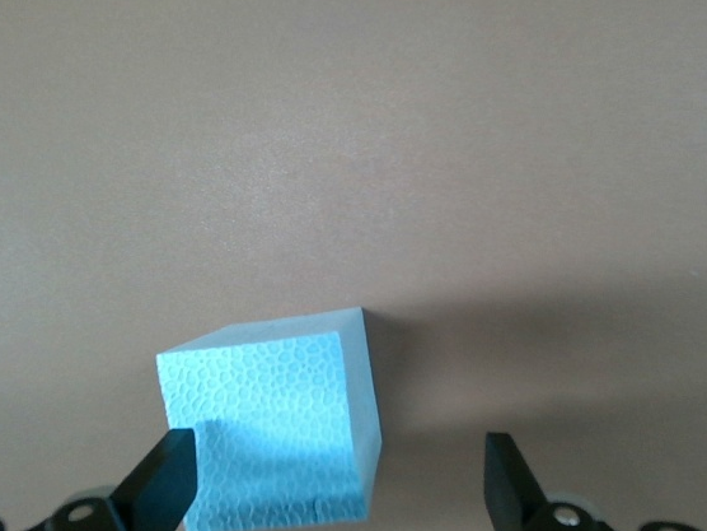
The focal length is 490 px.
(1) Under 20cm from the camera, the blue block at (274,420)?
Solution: Yep
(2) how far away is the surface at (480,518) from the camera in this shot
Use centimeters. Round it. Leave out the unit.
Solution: 20
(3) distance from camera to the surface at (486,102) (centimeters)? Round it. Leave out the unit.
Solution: 20
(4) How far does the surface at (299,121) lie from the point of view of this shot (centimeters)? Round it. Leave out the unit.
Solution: 21
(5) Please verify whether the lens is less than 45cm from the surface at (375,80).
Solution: Yep
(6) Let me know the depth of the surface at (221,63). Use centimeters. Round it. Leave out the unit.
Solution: 21
